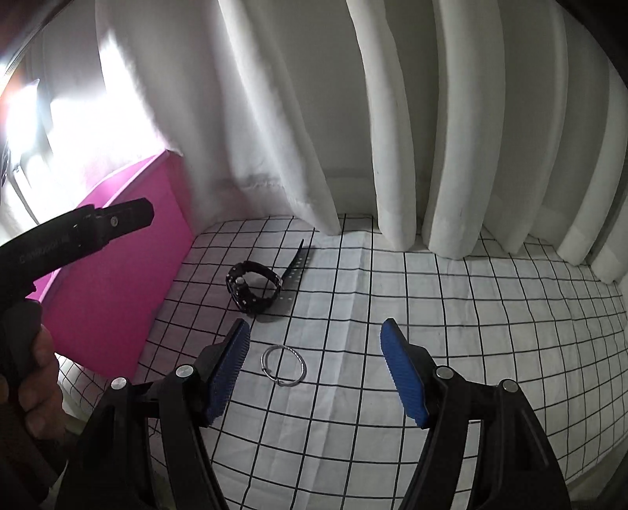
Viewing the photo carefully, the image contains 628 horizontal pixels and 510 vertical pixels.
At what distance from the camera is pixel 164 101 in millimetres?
251

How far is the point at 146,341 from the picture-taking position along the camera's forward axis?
0.958 feet

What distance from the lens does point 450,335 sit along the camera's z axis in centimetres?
24.1

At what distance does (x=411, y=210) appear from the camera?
0.285 metres

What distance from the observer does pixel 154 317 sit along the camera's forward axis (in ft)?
1.024

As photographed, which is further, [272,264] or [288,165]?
[272,264]

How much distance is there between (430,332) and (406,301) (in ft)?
0.163

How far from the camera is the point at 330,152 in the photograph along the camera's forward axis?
328mm

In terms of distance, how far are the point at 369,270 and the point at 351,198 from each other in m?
0.135

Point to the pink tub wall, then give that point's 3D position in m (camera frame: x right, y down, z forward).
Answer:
(114, 283), at (-0.256, 0.020, 0.230)

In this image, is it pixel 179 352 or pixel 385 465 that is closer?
pixel 385 465

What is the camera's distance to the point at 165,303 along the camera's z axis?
1.106 ft

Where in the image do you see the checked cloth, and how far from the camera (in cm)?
(471, 314), 25.2 cm

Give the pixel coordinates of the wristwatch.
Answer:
(255, 287)

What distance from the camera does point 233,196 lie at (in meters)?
0.416

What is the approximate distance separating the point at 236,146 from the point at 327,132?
15.6cm

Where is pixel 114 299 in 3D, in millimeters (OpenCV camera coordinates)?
(-258, 41, 230)

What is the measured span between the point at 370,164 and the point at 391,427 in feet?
1.106

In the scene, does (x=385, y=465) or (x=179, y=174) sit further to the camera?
(x=179, y=174)

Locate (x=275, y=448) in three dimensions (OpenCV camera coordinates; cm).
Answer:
(-4.0, 18.1, 19.0)
